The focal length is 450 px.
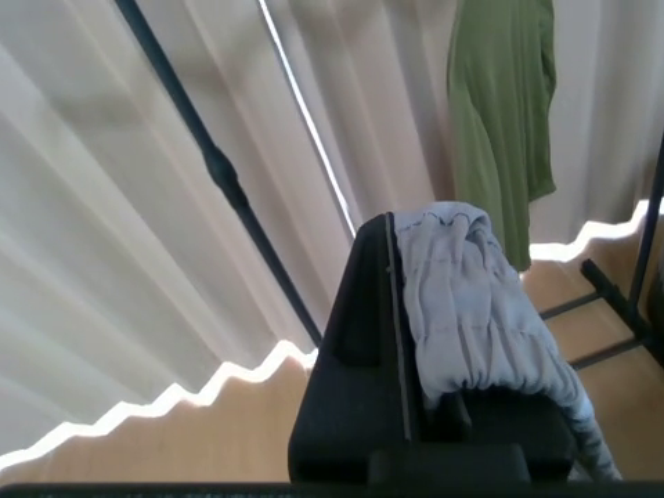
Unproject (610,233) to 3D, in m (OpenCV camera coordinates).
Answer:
(0.802, -0.046, 1.230)

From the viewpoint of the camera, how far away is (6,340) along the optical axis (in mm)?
1057

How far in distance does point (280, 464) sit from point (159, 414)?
0.424 meters

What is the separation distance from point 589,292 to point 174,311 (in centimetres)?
107.5

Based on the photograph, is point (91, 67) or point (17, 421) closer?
point (91, 67)

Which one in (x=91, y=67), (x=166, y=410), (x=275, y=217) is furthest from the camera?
(x=166, y=410)

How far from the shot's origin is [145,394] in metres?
1.291

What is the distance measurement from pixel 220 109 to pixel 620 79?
810 mm

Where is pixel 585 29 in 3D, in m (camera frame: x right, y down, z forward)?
(0.479, -0.415, 0.809)

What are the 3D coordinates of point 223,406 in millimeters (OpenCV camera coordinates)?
(-306, 447, 1314)

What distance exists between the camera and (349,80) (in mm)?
807

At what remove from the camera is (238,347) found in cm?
124.0

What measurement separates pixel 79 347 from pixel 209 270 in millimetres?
384

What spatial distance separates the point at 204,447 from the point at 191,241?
0.618 m

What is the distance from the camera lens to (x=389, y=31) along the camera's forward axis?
0.765 m

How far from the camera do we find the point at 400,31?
0.770m

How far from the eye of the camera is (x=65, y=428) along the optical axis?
131.4 centimetres

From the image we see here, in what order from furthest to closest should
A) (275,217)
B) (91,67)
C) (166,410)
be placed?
(166,410) → (275,217) → (91,67)

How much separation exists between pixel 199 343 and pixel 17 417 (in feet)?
1.681

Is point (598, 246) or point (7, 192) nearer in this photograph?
point (7, 192)

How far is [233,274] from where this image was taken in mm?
1057

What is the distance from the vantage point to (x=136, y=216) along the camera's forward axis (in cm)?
91.3

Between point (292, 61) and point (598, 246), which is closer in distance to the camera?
point (292, 61)
